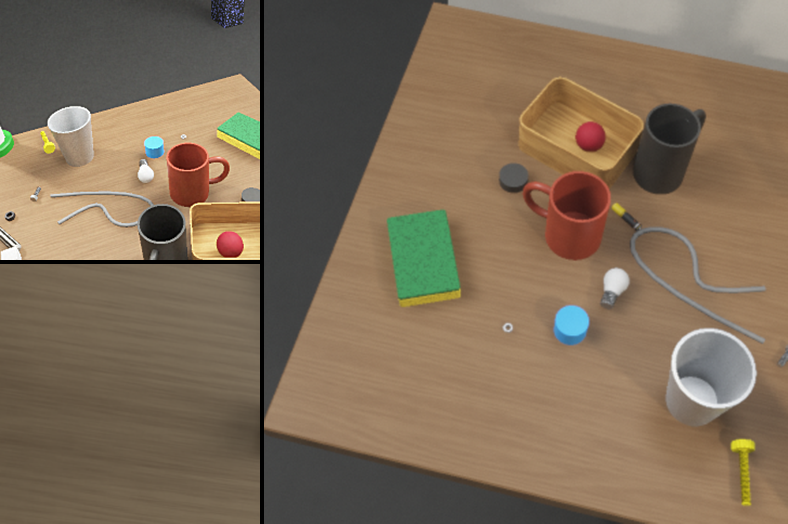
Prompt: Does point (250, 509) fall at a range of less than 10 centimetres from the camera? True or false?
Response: false

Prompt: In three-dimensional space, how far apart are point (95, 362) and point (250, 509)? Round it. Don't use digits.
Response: ten centimetres

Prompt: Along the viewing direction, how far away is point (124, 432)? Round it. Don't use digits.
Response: nineteen centimetres

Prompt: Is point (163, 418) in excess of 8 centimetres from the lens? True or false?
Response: true

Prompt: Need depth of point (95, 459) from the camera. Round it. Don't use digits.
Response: twenty centimetres

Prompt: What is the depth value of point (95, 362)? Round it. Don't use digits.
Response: eighteen centimetres

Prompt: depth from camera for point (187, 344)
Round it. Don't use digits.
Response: seventeen centimetres

